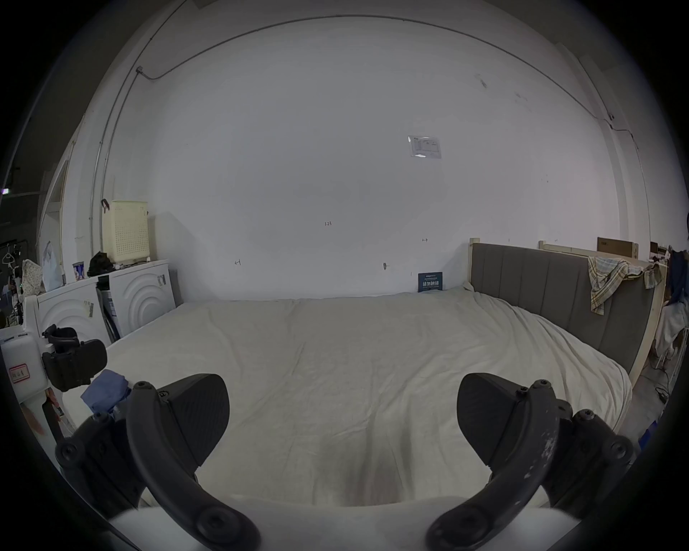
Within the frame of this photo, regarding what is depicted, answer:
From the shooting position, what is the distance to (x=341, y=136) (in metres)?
1.107

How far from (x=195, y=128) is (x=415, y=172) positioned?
1742 millimetres

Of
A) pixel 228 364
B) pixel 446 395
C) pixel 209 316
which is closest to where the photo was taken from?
pixel 446 395

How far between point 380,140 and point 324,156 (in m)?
0.383

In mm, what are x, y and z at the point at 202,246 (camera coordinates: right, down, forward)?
(-1040, -214, 1245)

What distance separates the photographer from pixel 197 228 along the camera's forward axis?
48.04 inches

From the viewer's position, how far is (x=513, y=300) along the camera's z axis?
739 mm

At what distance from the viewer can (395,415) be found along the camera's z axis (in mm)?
360

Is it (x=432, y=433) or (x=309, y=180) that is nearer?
(x=432, y=433)

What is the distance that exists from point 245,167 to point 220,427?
147.6cm

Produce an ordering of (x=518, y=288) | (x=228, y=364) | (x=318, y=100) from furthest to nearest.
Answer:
1. (x=318, y=100)
2. (x=518, y=288)
3. (x=228, y=364)

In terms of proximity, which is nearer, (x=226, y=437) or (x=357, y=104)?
(x=226, y=437)

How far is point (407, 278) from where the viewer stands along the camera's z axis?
50.02 inches

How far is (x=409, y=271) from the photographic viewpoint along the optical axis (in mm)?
1262

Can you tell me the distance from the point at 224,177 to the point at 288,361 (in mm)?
1293

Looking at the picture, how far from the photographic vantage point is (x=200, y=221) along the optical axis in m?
1.210

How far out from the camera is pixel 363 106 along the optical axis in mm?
1059

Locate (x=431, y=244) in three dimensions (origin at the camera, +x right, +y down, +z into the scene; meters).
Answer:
(0.562, -0.205, 1.230)

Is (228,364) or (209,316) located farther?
(209,316)

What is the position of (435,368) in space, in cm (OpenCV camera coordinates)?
(25.1, 25.4, 49.1)

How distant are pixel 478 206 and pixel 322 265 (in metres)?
1.155

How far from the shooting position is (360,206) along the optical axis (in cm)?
119.5

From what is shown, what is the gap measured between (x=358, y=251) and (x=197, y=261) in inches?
46.60
